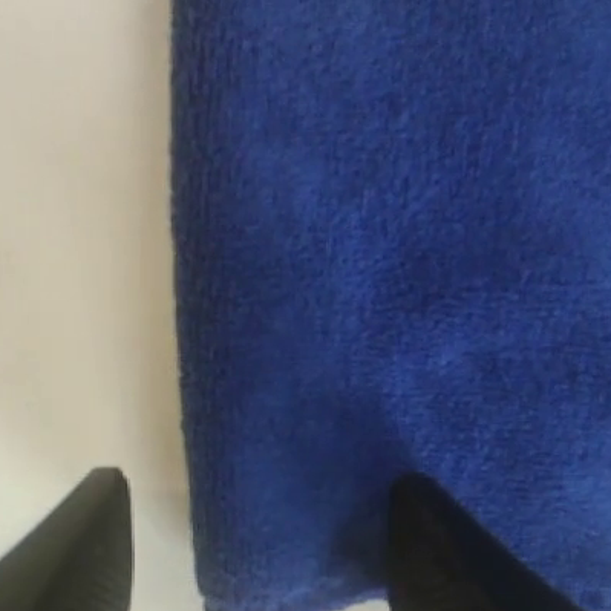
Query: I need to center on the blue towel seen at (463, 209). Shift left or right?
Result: right
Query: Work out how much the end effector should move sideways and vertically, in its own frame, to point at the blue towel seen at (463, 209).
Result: 3.1 cm to the right, 5.0 cm up
